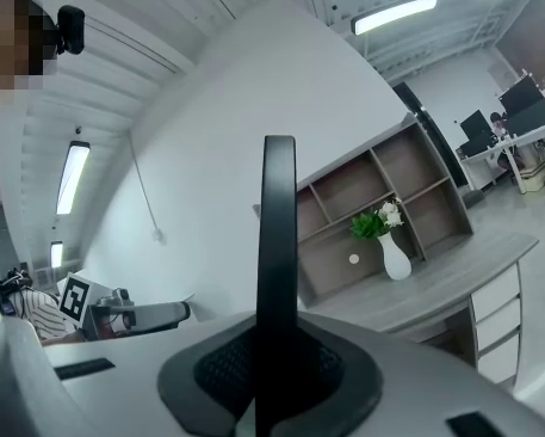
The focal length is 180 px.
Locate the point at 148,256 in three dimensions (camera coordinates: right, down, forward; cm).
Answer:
(-119.7, 35.4, 153.6)

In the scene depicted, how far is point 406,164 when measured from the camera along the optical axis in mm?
736

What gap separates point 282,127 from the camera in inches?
38.41

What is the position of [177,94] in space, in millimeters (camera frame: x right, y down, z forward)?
(-835, -1073, 1303)

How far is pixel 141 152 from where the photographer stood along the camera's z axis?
1.508 metres

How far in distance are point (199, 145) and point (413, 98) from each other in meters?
4.036

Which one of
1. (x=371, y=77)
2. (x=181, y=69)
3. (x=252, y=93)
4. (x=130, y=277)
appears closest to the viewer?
(x=371, y=77)

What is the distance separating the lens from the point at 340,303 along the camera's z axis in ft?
2.375

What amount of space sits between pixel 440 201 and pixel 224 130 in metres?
1.321

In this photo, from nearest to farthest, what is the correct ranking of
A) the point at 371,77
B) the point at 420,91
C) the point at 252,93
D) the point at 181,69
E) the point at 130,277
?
1. the point at 371,77
2. the point at 252,93
3. the point at 181,69
4. the point at 130,277
5. the point at 420,91

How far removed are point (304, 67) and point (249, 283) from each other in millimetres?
1391

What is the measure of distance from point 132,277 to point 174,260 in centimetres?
88.4

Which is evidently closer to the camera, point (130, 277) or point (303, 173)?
point (303, 173)

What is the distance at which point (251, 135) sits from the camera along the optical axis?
41.50 inches

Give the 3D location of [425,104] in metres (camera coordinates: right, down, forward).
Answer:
(2.938, -2.258, 2.509)

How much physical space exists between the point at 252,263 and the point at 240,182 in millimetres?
511

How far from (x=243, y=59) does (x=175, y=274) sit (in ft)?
5.733

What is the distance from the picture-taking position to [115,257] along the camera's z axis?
6.109 ft

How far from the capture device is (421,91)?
2488mm

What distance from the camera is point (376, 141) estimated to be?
0.707 metres

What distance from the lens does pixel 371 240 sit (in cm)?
83.2

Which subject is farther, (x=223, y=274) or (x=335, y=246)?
(x=223, y=274)

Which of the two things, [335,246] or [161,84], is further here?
[161,84]
